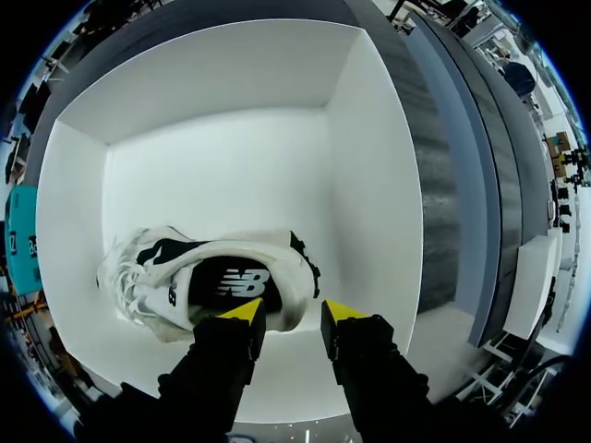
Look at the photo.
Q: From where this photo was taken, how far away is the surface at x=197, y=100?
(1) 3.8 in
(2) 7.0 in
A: 2
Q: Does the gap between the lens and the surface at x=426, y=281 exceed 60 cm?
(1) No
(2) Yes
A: 1
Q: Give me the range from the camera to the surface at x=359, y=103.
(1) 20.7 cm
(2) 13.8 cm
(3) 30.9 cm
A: 2
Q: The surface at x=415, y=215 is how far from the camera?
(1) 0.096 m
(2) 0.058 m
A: 1
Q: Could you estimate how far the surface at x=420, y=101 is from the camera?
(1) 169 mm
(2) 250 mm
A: 2
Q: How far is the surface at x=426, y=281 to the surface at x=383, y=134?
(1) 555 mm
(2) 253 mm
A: 2
